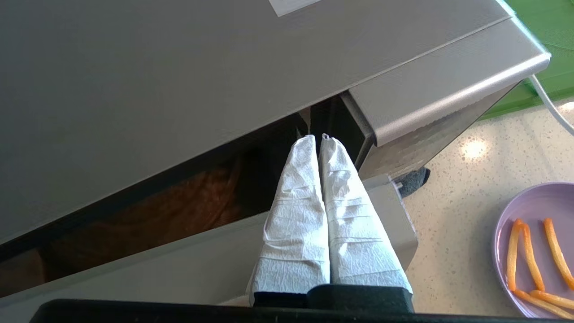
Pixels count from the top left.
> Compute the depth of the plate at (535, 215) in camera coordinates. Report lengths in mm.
383mm
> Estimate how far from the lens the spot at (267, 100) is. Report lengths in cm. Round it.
14cm
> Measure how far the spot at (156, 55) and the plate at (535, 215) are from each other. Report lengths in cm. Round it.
48cm
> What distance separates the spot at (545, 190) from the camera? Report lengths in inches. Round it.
15in
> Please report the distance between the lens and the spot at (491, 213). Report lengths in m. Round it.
0.39m
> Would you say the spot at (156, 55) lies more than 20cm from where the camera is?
No
